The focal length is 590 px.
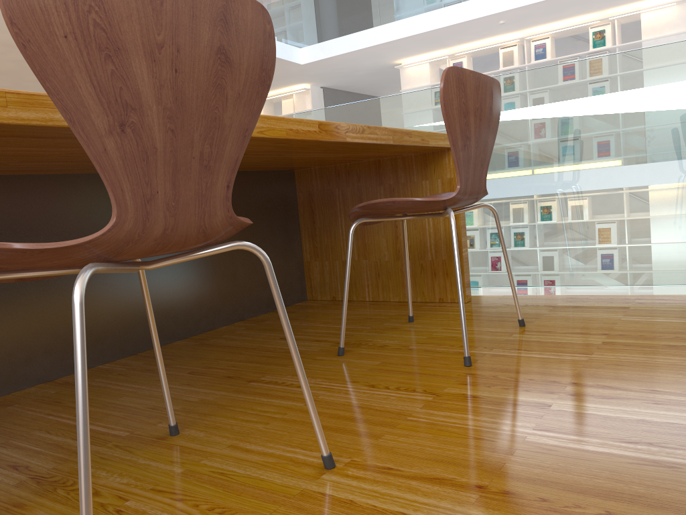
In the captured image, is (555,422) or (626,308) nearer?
(555,422)

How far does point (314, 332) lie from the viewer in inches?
75.1

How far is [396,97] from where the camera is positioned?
231 cm

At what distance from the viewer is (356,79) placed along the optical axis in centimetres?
960

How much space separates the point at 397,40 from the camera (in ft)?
24.4

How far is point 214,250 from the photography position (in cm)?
83

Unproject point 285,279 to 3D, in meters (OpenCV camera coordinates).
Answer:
(-0.24, 0.09, 2.43)

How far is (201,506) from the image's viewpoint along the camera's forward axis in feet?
2.75

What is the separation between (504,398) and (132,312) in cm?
118

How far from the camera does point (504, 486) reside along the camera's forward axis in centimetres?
81

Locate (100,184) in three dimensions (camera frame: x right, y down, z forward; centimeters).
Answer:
(-71, -22, 175)

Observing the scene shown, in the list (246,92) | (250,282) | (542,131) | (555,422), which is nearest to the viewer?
(246,92)

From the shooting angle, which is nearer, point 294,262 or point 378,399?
point 378,399

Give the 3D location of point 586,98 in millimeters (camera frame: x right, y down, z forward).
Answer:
(815, -532, 1988)

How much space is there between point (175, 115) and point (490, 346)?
109 cm

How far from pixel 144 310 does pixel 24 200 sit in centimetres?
49

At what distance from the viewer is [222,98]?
2.51 feet

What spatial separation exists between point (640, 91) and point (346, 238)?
1155 millimetres

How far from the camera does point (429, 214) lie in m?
1.60

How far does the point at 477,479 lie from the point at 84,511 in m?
0.52

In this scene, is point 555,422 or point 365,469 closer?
point 365,469

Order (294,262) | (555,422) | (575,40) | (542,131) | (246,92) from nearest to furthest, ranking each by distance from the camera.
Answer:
(246,92), (555,422), (542,131), (294,262), (575,40)

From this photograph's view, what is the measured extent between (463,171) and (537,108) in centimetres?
77
